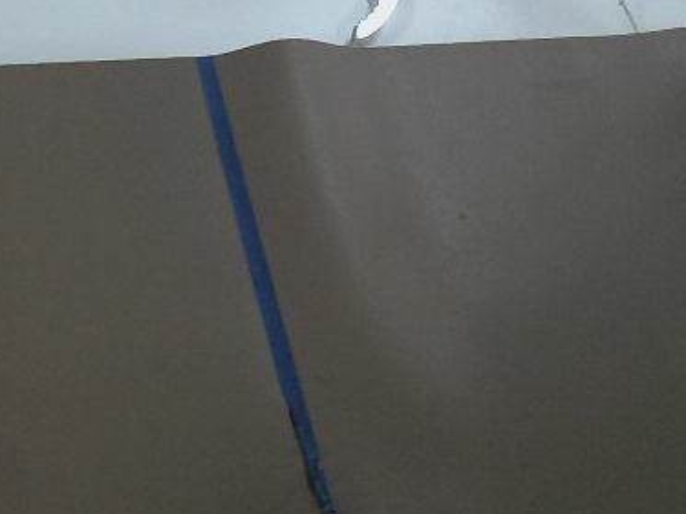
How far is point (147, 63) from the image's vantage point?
453 millimetres

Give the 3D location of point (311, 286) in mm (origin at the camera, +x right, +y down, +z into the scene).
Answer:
(-16, 15, 427)

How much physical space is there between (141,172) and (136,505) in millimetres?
164

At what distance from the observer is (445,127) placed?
495 millimetres

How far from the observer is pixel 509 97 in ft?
1.703

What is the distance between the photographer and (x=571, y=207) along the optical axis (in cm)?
49.8

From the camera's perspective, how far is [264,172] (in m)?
0.446

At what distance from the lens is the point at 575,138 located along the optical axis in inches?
20.51

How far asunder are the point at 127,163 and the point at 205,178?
4.1 centimetres

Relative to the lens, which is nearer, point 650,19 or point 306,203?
point 306,203

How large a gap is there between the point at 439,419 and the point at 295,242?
4.41 inches

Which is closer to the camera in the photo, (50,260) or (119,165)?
(50,260)

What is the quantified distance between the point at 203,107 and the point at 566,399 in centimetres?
24.0

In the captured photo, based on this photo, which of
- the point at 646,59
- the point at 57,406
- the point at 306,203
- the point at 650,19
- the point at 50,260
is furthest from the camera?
the point at 650,19

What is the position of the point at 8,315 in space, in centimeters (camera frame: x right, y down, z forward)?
(-15.2, 2.7, 37.5)

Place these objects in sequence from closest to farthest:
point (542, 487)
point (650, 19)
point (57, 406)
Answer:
point (57, 406)
point (542, 487)
point (650, 19)

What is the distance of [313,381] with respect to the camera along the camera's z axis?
406 mm

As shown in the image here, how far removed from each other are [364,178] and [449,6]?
284 millimetres

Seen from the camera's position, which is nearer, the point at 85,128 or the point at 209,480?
the point at 209,480

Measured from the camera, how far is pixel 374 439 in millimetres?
403

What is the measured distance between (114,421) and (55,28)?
0.320 metres

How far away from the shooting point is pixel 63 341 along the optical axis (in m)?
0.378

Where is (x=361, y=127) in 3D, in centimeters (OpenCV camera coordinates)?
(1.0, -7.3, 47.8)
